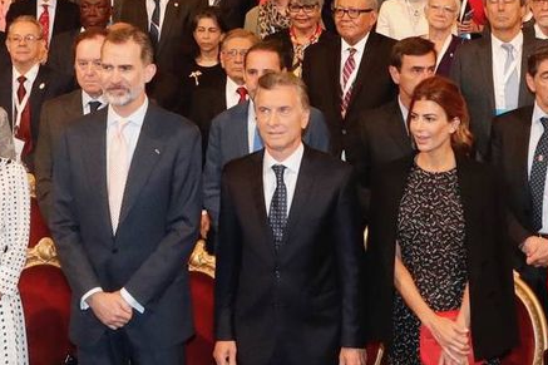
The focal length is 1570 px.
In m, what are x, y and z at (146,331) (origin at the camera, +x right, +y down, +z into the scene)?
(-0.37, 0.44, 4.58)

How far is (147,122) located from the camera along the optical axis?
460 cm

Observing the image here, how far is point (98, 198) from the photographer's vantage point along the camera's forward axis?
459cm

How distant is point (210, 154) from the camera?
552 cm

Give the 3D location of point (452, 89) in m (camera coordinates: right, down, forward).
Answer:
(0.49, -0.26, 4.38)

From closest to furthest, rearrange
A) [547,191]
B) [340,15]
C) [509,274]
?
[509,274] → [547,191] → [340,15]

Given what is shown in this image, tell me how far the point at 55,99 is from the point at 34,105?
820 mm

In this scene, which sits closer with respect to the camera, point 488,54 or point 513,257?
point 513,257

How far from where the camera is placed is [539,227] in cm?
537

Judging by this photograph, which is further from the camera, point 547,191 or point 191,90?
point 191,90

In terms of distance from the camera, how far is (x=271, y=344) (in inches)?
176

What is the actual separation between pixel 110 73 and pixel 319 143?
824mm

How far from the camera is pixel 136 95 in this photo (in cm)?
459

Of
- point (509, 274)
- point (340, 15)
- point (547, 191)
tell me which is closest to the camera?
point (509, 274)

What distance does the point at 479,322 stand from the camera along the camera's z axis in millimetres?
4295

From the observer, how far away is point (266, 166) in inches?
179

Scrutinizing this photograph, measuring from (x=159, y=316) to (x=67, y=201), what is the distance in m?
0.44

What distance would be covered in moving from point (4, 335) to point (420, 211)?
4.21 ft

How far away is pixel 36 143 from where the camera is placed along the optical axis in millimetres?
5996

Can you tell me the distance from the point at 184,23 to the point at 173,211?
11.8ft

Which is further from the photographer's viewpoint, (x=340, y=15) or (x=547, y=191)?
(x=340, y=15)

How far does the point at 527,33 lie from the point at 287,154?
2.07 meters

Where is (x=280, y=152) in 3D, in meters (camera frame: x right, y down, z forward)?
(0.02, -0.09, 4.50)
